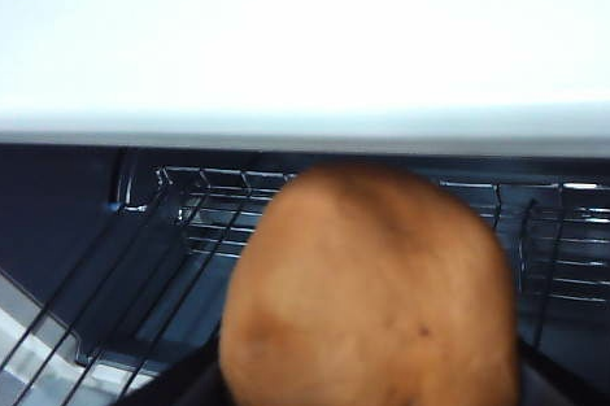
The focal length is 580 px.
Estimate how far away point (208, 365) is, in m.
0.11
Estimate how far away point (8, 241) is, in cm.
24.0
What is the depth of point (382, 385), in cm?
9.5
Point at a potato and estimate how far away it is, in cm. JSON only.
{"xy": [367, 350], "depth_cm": 9.5}
